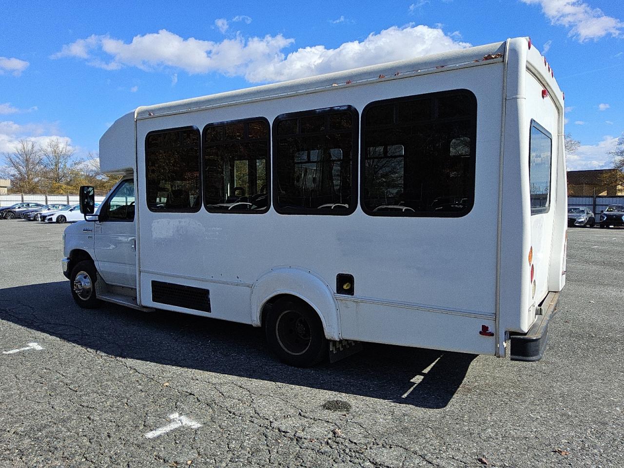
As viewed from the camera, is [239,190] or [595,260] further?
[595,260]

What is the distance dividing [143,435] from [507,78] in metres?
3.80

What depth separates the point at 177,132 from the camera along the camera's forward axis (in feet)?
18.7

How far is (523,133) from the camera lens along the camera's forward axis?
3.56 meters

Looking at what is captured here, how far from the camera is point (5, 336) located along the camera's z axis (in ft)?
19.2

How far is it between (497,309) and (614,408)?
134 centimetres

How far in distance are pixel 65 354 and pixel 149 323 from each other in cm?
143

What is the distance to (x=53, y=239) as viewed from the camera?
762 inches

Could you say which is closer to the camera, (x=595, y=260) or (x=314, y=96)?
(x=314, y=96)

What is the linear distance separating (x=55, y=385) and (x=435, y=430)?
3399mm

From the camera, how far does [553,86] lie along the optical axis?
4.60 metres

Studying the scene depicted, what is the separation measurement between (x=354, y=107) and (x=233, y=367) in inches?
112

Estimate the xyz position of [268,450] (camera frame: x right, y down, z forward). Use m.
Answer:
(-0.30, 1.50, 3.24)

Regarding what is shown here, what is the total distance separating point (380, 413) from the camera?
12.4 feet

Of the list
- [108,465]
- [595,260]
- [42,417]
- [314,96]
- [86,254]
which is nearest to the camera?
[108,465]

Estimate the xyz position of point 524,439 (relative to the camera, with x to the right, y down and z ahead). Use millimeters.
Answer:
(1519, 1473, 3354)

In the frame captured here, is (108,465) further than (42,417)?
No

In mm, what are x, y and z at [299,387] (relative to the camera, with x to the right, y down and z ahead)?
(-118, 1410, 4297)

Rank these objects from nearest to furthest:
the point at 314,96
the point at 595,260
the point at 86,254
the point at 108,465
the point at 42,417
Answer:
1. the point at 108,465
2. the point at 42,417
3. the point at 314,96
4. the point at 86,254
5. the point at 595,260

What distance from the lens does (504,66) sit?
3559 millimetres

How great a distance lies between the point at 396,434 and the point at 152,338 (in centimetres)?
355

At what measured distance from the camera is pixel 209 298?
5402 millimetres

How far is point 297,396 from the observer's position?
411 cm
